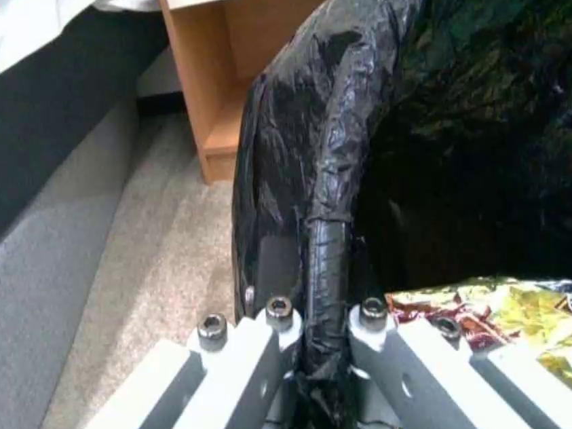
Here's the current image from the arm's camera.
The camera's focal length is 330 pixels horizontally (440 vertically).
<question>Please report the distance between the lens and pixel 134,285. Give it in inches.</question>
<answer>21.5 inches</answer>
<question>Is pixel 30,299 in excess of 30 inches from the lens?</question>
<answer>nope</answer>
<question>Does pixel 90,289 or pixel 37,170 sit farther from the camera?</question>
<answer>pixel 90,289</answer>
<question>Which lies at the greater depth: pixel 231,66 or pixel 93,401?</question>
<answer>pixel 231,66</answer>
